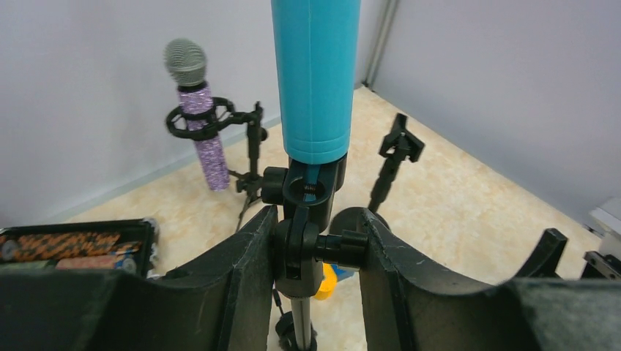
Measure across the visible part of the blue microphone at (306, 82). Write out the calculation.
True size ≈ 3.0 cm
Opposite edges: (278, 82), (354, 82)
Size in pixels = 354 - 278 = 76 px
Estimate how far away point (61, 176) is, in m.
0.485
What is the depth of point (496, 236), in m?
0.596
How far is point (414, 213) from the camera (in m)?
0.608
